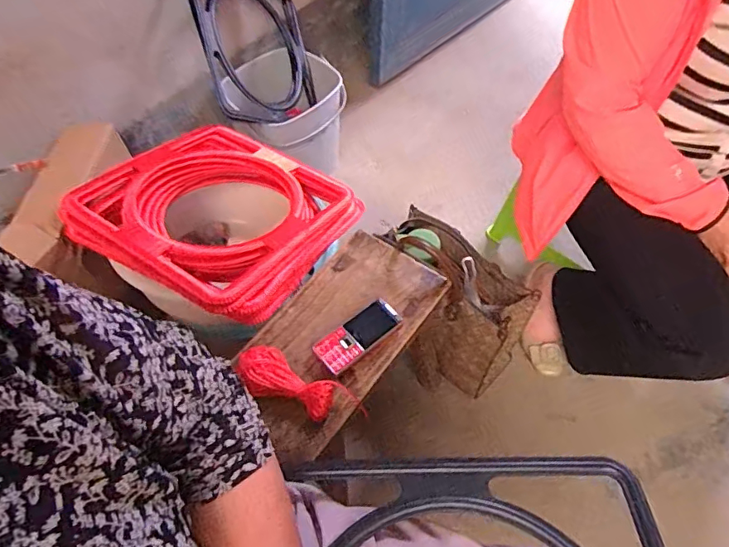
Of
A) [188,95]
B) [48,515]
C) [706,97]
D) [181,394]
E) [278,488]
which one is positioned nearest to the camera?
[48,515]

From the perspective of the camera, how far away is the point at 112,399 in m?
0.264

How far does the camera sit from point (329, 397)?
2.079 ft

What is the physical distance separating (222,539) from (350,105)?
4.652 feet

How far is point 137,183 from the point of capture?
0.840 metres

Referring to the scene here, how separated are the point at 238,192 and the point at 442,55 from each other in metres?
1.076

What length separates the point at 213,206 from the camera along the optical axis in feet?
3.413

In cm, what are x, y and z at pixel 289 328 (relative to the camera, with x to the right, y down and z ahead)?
(-10.9, 8.0, 72.6)

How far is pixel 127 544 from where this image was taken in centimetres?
24.3

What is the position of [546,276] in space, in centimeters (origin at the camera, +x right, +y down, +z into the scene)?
(37.1, 0.6, 102.2)

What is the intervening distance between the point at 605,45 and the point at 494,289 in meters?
0.423

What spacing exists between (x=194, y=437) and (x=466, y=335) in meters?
0.579

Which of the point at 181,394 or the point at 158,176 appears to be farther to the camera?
the point at 158,176

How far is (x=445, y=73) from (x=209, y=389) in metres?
1.621

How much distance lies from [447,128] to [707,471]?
3.512ft

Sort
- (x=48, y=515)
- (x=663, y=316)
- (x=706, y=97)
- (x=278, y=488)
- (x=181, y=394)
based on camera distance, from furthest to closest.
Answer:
(x=663, y=316) > (x=706, y=97) > (x=278, y=488) > (x=181, y=394) > (x=48, y=515)

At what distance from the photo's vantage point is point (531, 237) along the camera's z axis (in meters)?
0.887

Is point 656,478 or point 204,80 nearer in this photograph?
point 656,478

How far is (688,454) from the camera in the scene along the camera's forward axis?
35.95 inches

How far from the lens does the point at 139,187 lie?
84.5 cm

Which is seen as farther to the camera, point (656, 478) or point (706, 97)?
point (656, 478)

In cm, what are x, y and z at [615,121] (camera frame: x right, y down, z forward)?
(33.5, -20.3, 67.0)

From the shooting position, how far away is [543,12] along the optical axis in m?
2.034
